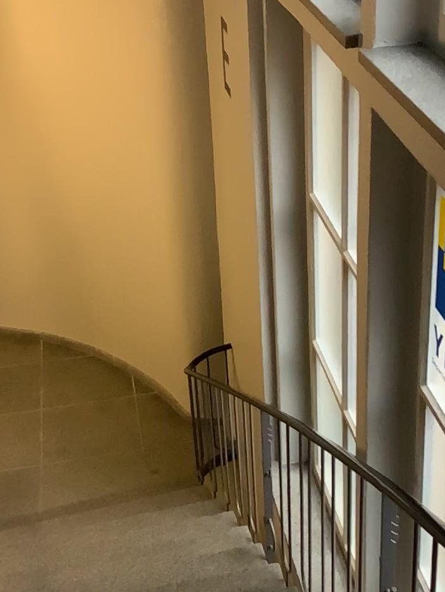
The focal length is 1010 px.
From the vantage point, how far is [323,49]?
3.41 m

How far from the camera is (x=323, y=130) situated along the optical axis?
4611mm

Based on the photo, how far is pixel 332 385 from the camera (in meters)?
4.97

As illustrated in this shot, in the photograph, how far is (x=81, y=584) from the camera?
4.65 metres

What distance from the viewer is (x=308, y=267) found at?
4953 millimetres

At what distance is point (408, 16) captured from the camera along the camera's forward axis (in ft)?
9.37

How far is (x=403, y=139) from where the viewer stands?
2596 millimetres
